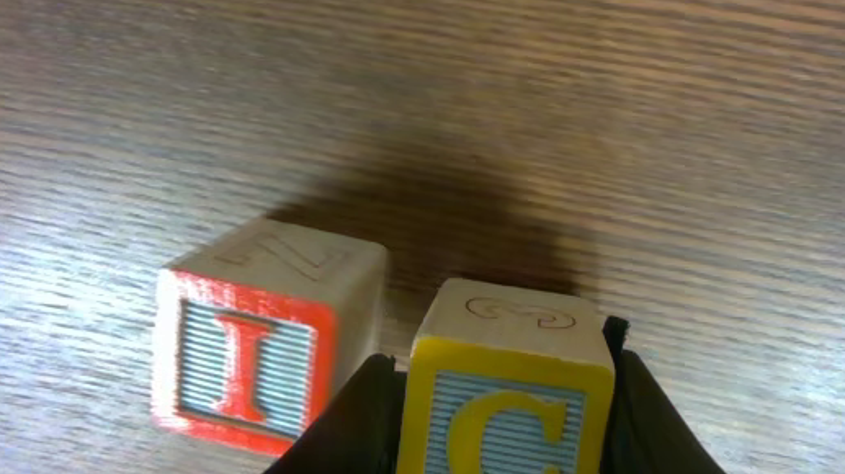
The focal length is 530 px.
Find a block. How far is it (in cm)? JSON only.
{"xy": [510, 380], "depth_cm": 7.5}
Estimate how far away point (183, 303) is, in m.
0.085
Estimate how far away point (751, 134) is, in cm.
9.7
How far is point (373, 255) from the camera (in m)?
0.106
